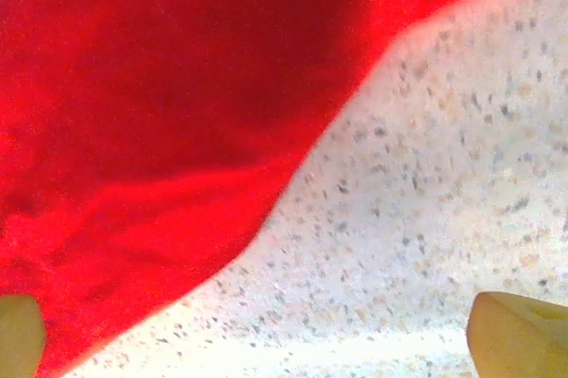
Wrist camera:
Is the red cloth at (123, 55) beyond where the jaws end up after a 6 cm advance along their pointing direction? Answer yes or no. Yes.
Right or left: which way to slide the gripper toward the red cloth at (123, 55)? Left.
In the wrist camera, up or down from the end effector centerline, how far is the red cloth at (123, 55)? Up: 3.2 cm.
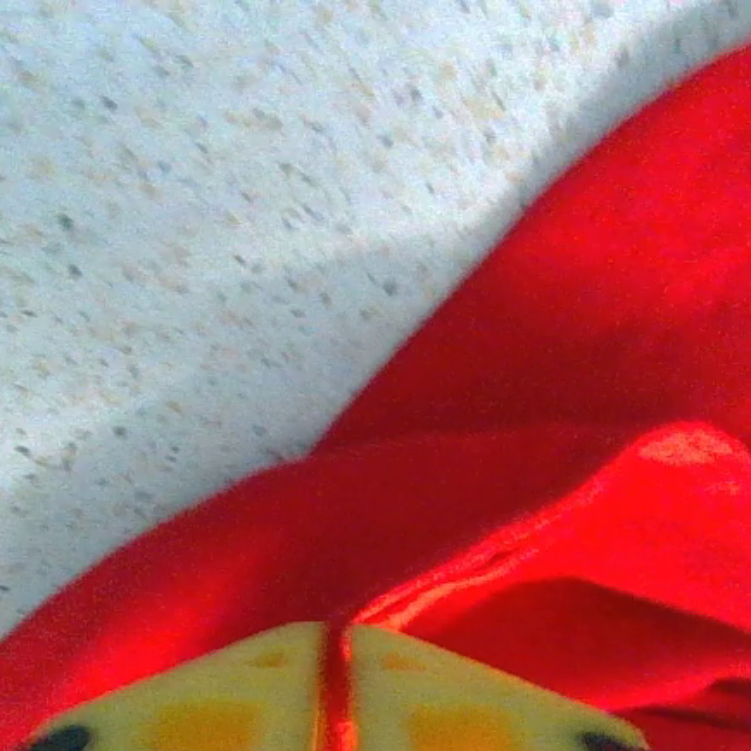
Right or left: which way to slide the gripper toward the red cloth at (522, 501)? Right.
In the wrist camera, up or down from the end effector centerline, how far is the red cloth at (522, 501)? Up: 1.1 cm.
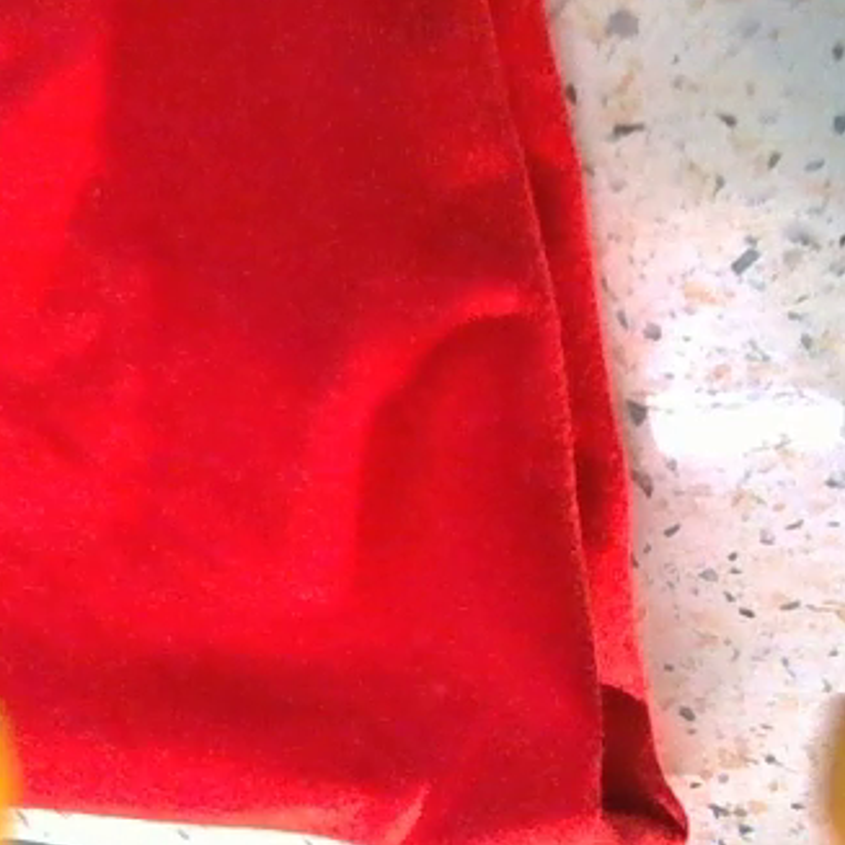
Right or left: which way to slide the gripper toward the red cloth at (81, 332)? Left.
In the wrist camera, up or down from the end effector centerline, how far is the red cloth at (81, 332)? Up: 1.0 cm.
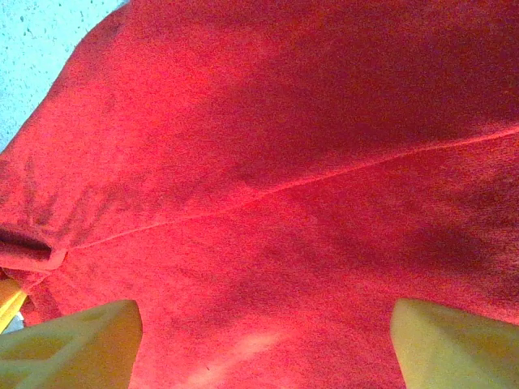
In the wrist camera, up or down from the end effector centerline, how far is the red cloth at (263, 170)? Up: 2.5 cm.
